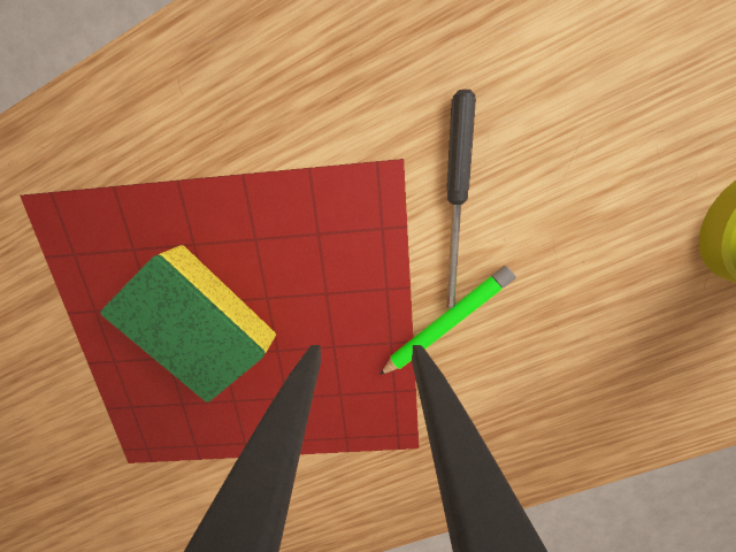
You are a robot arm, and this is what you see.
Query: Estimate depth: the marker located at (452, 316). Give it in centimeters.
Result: 26.4
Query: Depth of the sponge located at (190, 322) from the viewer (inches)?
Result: 9.7
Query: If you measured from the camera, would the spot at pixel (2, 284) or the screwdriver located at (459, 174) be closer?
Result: screwdriver located at (459, 174)
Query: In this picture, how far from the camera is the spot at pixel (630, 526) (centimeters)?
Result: 158.9
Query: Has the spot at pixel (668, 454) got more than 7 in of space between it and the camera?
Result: yes
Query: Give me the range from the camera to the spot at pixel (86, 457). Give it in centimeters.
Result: 33.6
